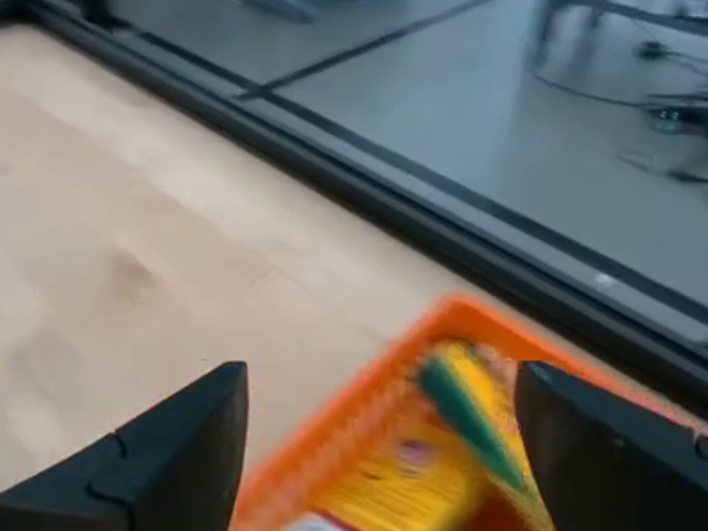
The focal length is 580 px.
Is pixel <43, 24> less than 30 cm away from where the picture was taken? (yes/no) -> No.
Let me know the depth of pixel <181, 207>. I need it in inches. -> 13.4
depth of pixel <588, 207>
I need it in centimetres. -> 181.3
